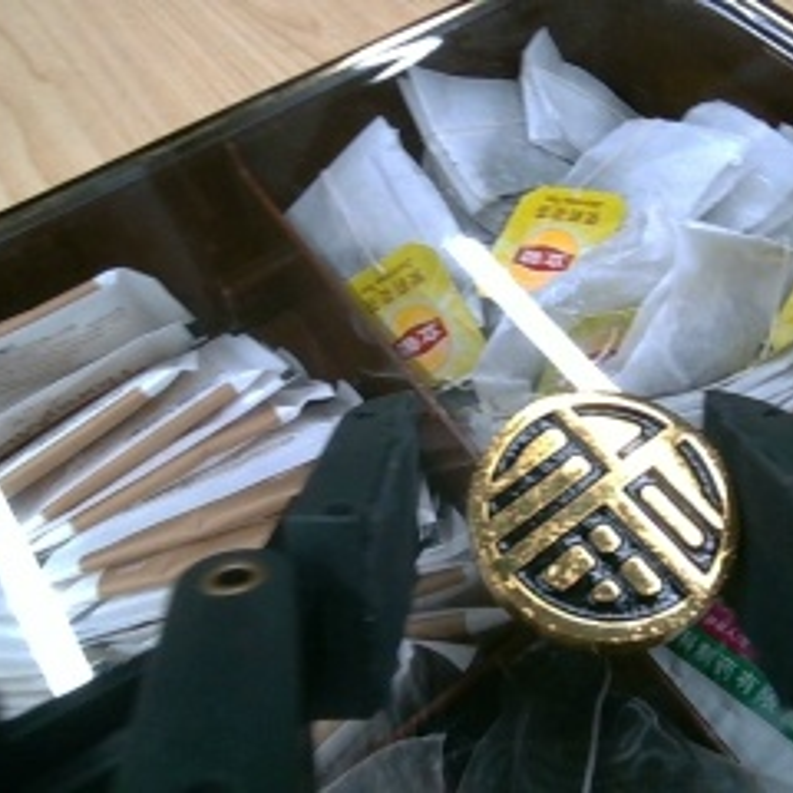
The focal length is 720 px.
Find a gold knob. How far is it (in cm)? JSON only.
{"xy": [603, 517], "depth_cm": 8.6}
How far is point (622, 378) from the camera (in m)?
0.143
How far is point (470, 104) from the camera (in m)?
0.181
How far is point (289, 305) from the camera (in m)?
0.181
